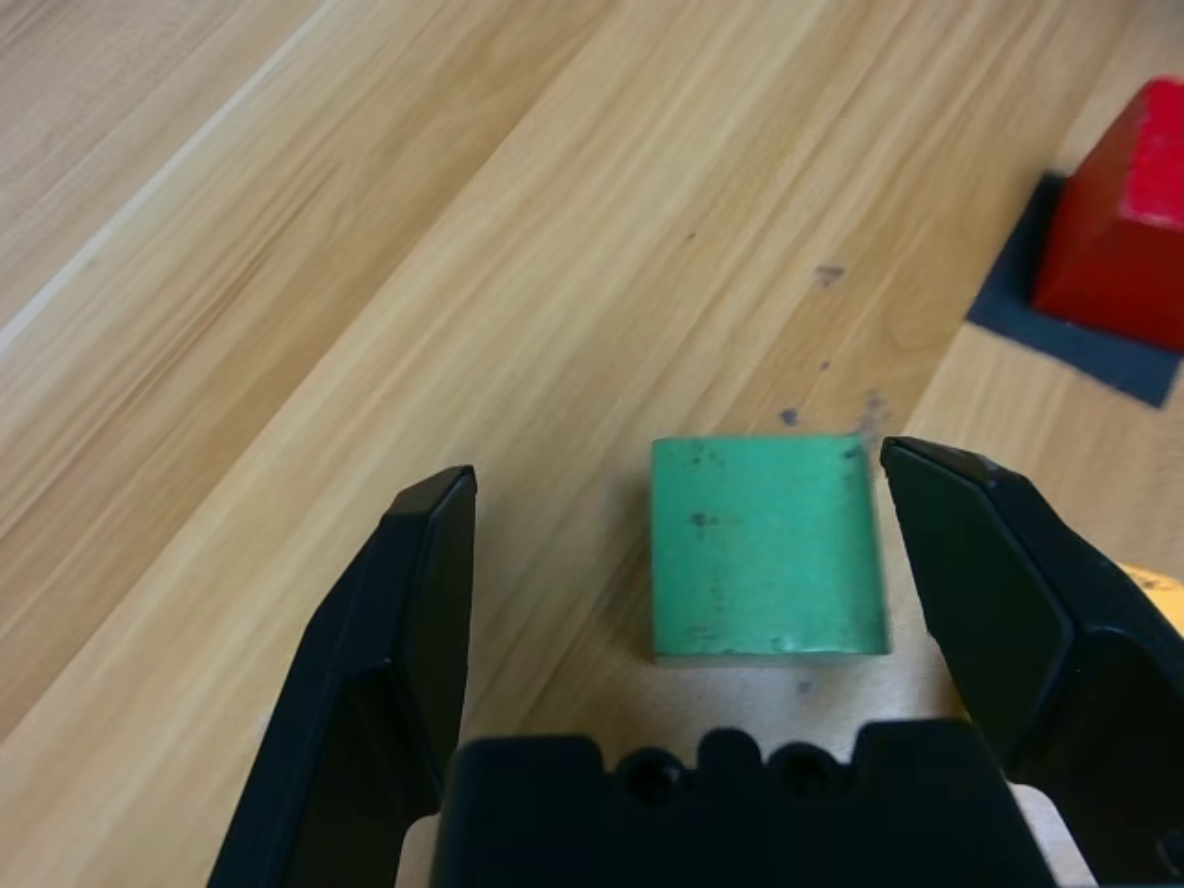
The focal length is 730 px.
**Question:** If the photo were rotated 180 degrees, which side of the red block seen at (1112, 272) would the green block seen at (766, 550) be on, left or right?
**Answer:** Right.

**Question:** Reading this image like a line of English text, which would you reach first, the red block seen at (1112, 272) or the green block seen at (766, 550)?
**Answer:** The green block.

